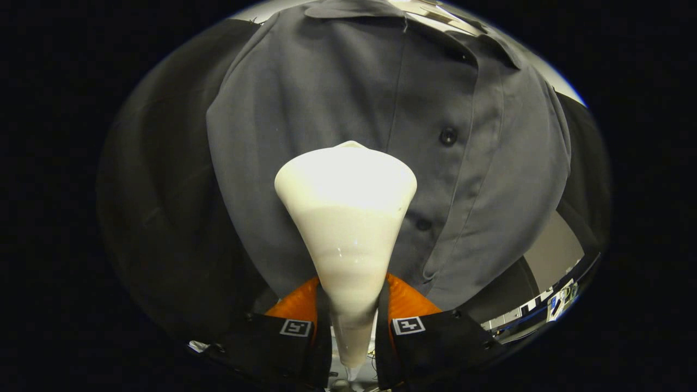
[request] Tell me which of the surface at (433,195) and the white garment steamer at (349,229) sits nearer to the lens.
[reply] white garment steamer at (349,229)
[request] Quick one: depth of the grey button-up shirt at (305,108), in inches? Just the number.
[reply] 6
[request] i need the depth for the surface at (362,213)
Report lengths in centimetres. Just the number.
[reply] 10
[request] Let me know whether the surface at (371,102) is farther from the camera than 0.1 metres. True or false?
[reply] True
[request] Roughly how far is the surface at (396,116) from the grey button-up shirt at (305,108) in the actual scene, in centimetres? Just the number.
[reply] 9
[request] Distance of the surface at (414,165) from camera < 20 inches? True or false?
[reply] True
